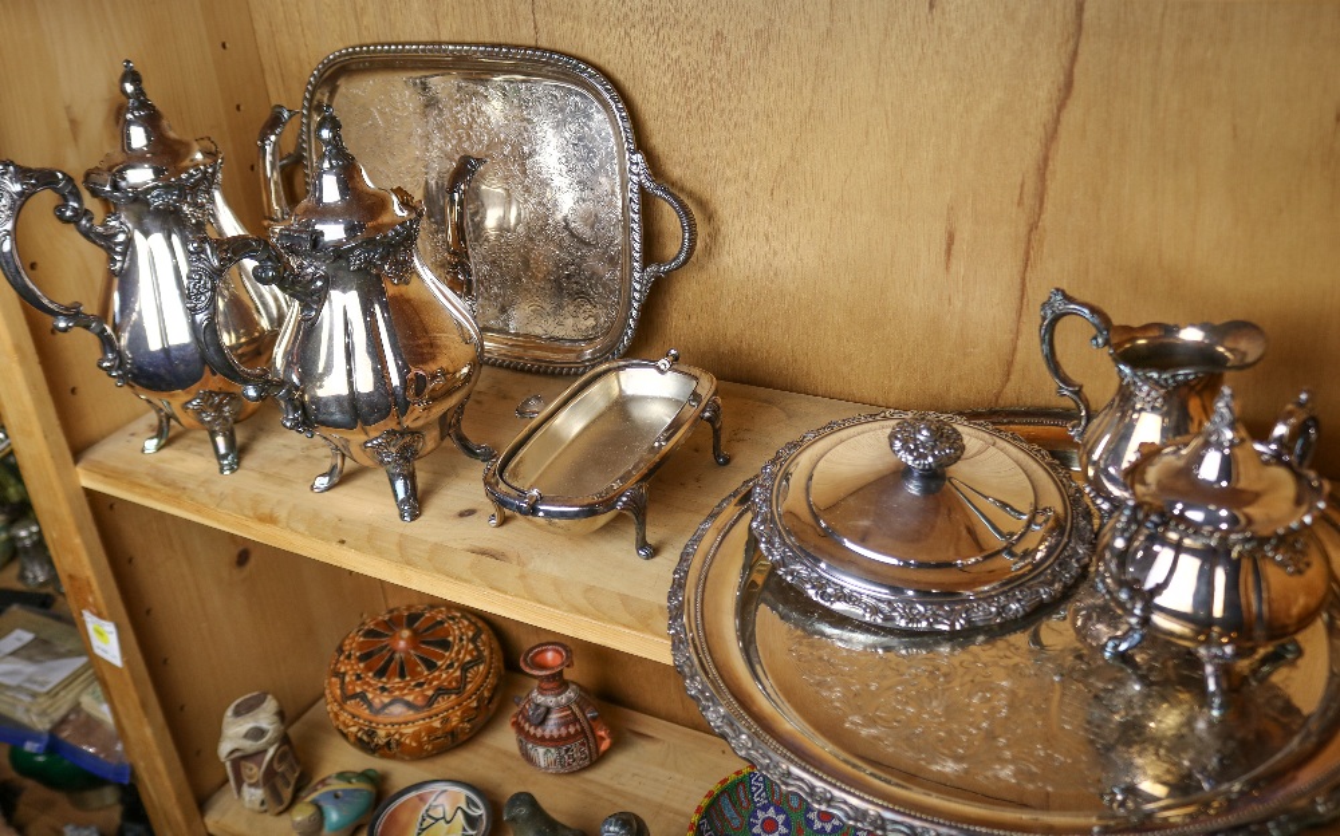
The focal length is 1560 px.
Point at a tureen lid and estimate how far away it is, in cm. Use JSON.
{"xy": [921, 521], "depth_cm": 87.4}
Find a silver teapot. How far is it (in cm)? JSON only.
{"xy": [355, 320], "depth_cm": 96.9}
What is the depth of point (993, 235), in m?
0.994
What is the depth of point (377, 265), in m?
0.967
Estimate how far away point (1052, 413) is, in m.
1.022
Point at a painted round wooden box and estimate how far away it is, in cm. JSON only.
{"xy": [414, 681], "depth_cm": 129.9}
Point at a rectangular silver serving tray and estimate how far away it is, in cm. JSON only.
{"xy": [519, 190], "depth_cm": 111.1}
